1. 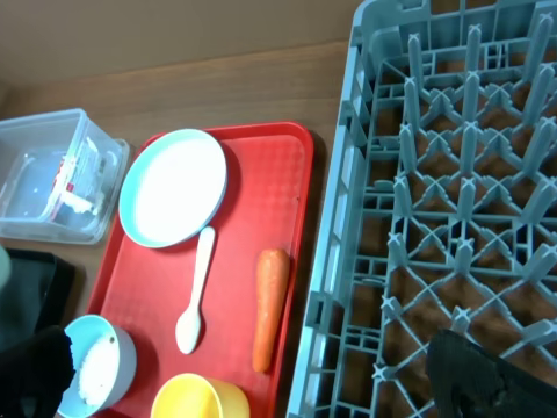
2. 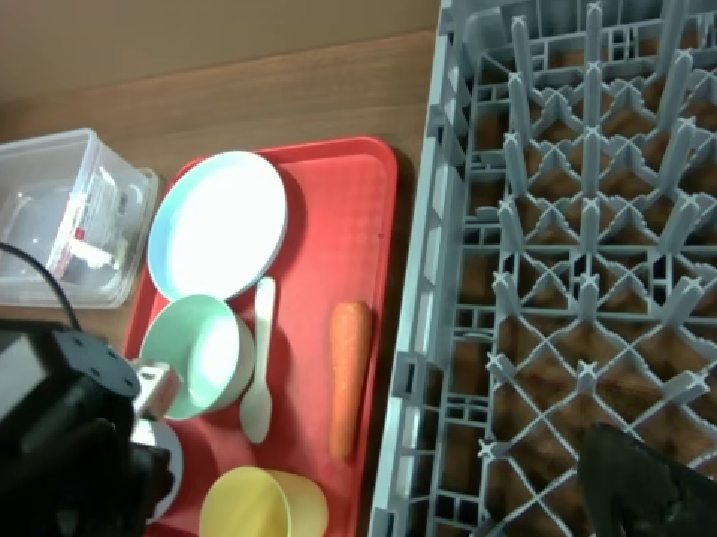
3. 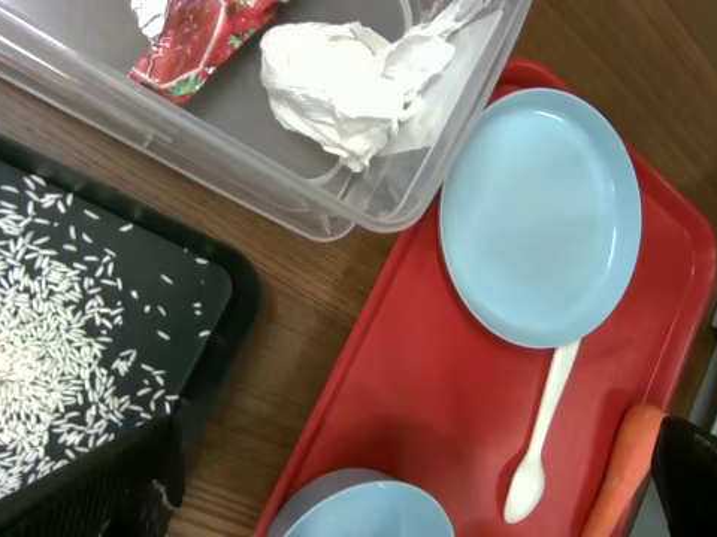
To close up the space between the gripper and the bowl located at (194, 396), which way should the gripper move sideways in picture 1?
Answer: left
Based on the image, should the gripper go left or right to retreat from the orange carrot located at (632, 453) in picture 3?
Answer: left
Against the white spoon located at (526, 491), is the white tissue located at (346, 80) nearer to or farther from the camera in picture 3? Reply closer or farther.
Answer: closer
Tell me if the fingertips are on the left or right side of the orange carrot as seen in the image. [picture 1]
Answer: left
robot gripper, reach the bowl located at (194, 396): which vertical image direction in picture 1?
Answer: down
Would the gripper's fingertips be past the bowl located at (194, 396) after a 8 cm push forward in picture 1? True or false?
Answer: False.
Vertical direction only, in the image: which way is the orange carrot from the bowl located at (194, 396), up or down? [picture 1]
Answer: up
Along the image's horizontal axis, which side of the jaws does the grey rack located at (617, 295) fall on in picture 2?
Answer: right
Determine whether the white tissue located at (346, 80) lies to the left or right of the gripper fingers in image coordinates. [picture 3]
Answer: left
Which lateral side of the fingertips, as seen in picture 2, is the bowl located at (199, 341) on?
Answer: left
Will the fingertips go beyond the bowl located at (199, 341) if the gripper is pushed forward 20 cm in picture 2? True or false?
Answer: False.
